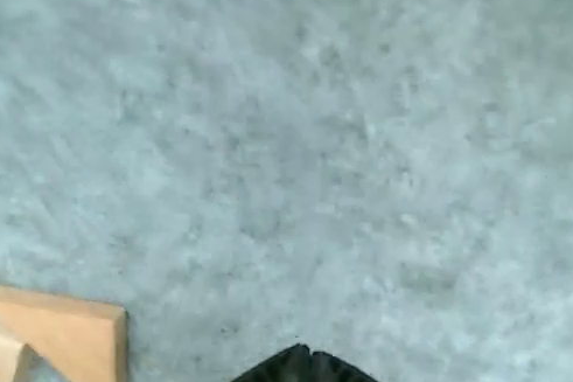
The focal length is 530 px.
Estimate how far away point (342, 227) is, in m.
0.125
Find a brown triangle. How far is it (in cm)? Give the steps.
Pixel: (65, 337)
Endpoints: (47, 359), (98, 302)
Span in pixels = √((98 − 47)² + (359 − 302)²) = 76 px
Physical span ≈ 2.0 cm
Distance = focal length × physical span / span in pixels = 530 × 2.0 / 76 = 13.9 cm
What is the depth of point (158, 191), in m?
0.123
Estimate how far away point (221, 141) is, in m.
0.116
